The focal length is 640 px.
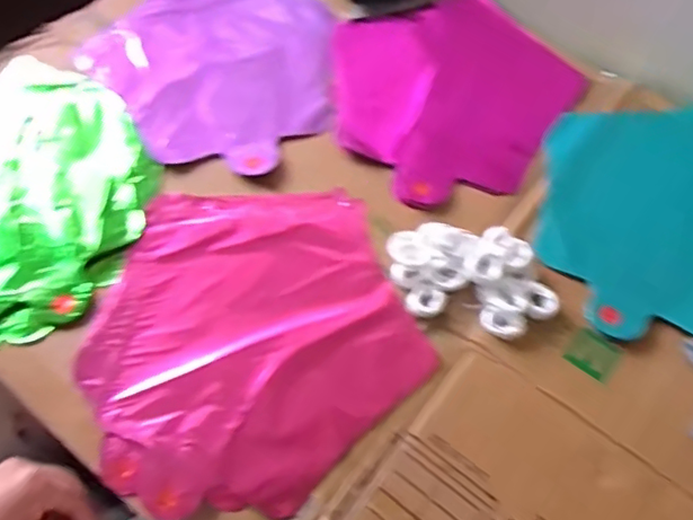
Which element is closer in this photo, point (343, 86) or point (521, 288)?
point (521, 288)

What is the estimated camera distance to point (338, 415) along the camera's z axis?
0.464m

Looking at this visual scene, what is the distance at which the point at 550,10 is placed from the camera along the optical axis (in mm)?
662

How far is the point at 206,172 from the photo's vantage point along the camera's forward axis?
559 millimetres

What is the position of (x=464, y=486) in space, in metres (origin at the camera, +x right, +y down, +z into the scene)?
(0.082, 0.157, 0.445)

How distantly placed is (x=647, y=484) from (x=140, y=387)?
36.5cm

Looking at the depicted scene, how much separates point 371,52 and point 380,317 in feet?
0.949

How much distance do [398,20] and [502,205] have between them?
0.242 meters

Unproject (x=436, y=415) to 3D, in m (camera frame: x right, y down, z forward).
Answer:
(0.065, 0.113, 0.467)

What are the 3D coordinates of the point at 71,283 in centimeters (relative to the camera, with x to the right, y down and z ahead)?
(-21.5, 1.9, 50.2)

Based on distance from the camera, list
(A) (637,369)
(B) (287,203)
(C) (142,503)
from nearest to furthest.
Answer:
(C) (142,503), (A) (637,369), (B) (287,203)

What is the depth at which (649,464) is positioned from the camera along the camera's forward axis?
17.88 inches

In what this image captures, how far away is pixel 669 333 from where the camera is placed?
495mm

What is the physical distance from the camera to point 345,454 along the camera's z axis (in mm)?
453

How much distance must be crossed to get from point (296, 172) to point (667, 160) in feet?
1.076

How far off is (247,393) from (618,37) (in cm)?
50.4

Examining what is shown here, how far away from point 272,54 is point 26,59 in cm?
23.3

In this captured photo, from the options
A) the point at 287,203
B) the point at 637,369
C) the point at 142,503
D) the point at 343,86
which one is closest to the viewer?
the point at 142,503

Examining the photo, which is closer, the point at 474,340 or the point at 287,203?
the point at 474,340

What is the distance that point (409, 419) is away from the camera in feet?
1.529

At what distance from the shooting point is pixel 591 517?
0.441m

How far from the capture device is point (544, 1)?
0.660 metres

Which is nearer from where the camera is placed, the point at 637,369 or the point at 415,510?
the point at 415,510
